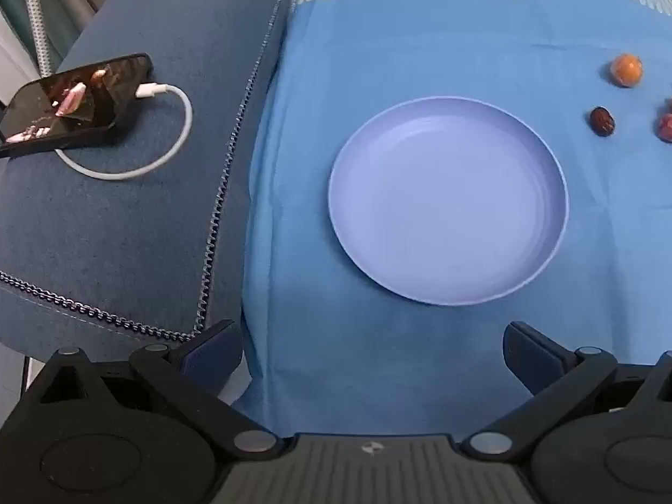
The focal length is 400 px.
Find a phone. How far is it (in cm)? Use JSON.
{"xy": [82, 106], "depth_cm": 22.1}
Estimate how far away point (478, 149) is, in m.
0.356
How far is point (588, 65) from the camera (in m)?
0.399
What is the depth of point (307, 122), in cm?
39.5
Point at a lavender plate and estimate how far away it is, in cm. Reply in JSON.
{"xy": [448, 196], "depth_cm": 34.2}
